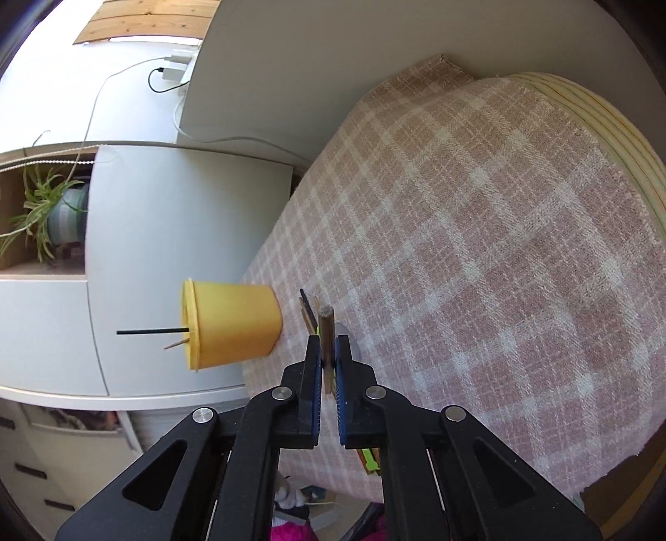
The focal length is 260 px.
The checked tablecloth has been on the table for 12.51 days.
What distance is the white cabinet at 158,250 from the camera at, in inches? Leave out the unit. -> 19.1
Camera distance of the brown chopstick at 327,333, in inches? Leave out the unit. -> 4.2
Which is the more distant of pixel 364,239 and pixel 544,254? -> pixel 364,239
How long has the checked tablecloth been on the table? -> It has been on the table for 12.51 days.
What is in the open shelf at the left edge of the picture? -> It is a potted plant with long, thin green leaves.
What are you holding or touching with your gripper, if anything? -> A brown wooden stick
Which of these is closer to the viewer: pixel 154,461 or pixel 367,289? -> pixel 154,461
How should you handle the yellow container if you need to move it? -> Grip it gently by its sides and keep it upright relative to the table so the sticks inside don't fall out.
